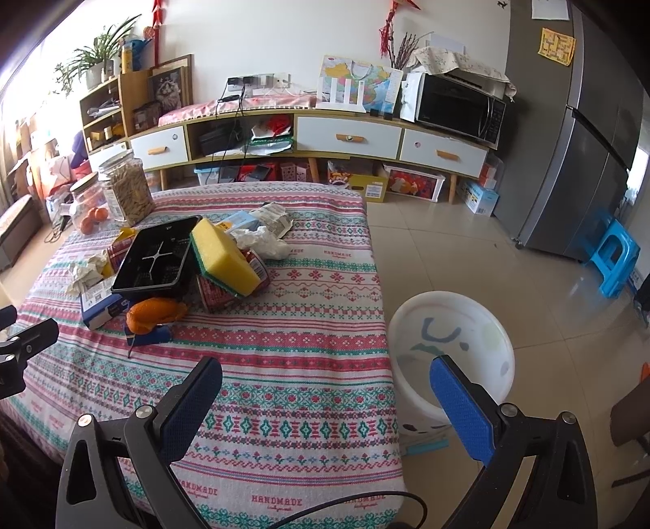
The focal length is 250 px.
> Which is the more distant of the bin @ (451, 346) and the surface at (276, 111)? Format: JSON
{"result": "surface at (276, 111)"}
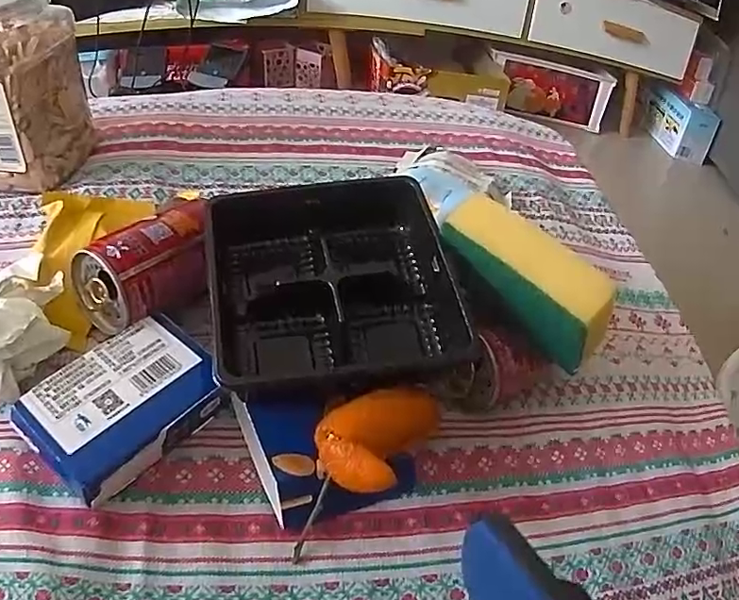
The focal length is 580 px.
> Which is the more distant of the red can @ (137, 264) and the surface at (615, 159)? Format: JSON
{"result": "surface at (615, 159)"}
